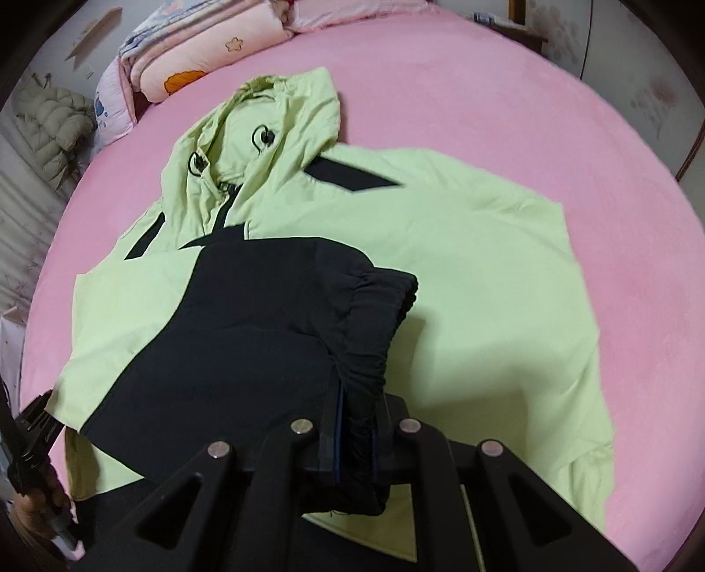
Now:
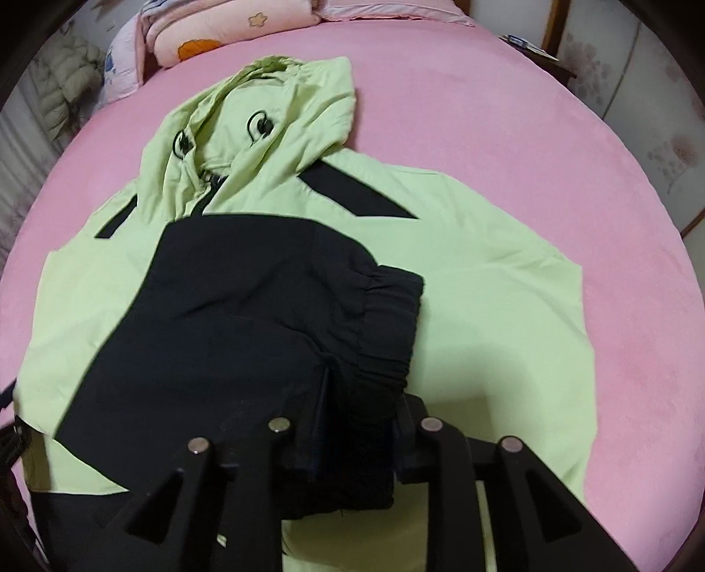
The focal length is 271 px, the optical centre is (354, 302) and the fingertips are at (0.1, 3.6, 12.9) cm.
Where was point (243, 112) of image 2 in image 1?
[245, 129]
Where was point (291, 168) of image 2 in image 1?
[296, 166]
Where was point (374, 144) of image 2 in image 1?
[362, 135]
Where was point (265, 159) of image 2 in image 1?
[273, 163]
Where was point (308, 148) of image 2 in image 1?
[307, 148]
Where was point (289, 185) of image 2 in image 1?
[297, 179]
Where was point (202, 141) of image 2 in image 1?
[214, 159]
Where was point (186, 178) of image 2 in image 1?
[206, 190]
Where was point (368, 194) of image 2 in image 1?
[362, 175]
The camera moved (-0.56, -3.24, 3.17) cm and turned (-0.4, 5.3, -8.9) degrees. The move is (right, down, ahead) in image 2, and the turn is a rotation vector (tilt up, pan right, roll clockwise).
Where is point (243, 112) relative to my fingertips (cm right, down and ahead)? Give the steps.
Same point in image 1: (245, 129)
Lens distortion: too large to triangulate
Estimated depth ≈ 20.6 cm
Right of the camera ≈ -11.2 cm
Down from the camera ≈ -19.2 cm
From the fingertips = (right, down, depth) - fingertips = (-11.2, -19.2, 20.6) - (0.1, 3.6, 12.9) = (-11.3, -22.8, 7.7) cm
Between the fingers? no
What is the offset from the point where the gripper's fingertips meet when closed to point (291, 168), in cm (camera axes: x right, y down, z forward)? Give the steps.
Same point in image 1: (296, 166)
Lens distortion: too large to triangulate
Estimated depth ≈ 17.9 cm
Right of the camera ≈ -4.6 cm
Down from the camera ≈ -9.9 cm
From the fingertips = (right, down, depth) - fingertips = (-4.6, -9.9, 17.9) - (0.1, 3.6, 12.9) = (-4.7, -13.5, 5.0) cm
Between the fingers? no
